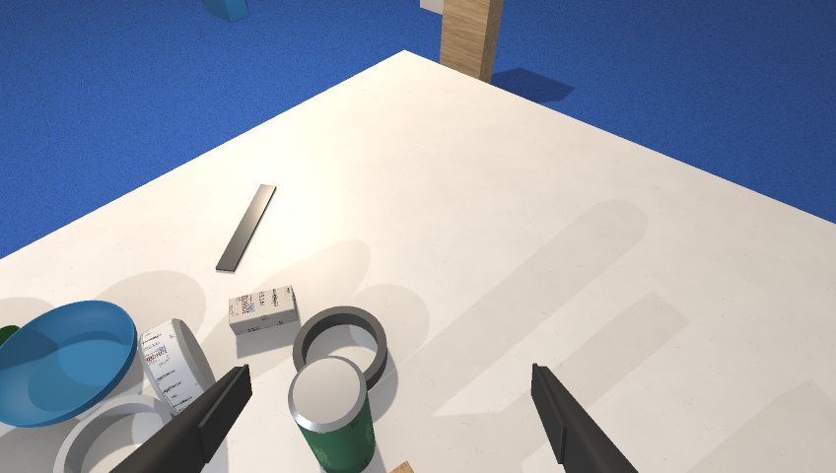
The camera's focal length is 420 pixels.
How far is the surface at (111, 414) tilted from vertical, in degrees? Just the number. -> 1
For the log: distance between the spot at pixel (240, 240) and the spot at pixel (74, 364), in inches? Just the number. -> 8.1
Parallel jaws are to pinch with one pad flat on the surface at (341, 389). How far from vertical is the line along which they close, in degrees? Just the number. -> 0
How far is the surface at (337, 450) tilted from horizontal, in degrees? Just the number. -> 90
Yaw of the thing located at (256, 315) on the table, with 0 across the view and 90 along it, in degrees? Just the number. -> 17
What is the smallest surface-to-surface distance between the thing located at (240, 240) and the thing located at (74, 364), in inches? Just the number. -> 4.0
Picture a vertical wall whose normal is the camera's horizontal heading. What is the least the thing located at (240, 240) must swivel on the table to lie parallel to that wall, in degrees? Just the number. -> 84
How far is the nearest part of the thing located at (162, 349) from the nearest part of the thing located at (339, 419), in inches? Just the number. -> 3.8
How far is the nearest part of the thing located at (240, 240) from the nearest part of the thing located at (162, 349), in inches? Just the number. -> 4.1
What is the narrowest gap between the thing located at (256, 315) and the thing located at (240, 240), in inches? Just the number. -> 2.2
